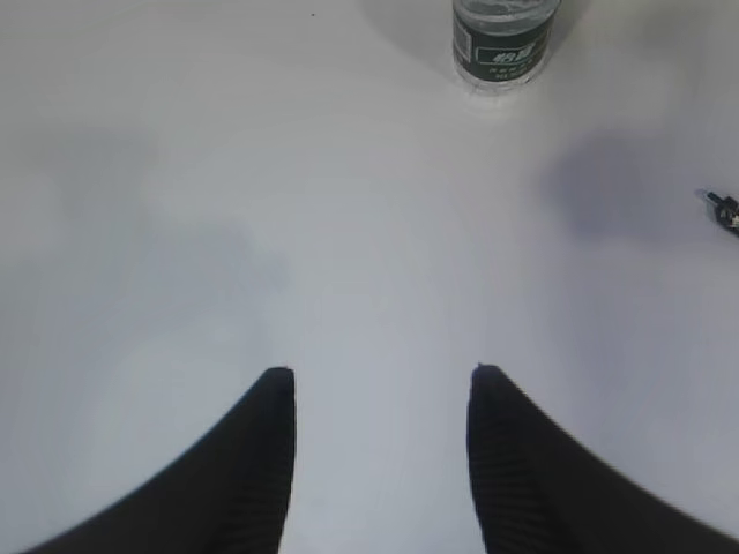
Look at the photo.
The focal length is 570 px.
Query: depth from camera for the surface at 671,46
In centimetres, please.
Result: I'd say 37.1 centimetres.
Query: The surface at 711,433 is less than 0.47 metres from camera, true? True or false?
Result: True.
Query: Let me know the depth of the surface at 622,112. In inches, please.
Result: Approximately 14.5 inches.
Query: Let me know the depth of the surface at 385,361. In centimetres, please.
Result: I'd say 36.6 centimetres.
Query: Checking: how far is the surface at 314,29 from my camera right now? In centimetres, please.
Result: I'd estimate 41.3 centimetres.
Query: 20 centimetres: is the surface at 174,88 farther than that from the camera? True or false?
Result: True.
